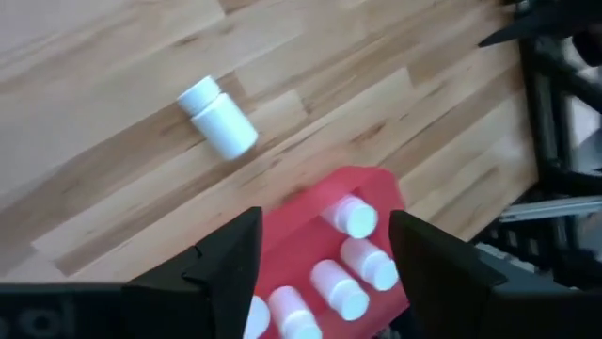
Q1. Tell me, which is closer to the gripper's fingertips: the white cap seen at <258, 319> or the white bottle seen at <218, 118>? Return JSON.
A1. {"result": "white bottle"}

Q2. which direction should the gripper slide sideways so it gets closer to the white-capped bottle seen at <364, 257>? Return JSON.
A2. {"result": "right"}

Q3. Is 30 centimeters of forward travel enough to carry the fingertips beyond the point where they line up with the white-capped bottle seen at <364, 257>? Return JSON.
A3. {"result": true}

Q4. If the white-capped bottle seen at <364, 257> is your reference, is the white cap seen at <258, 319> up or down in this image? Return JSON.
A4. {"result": "down"}

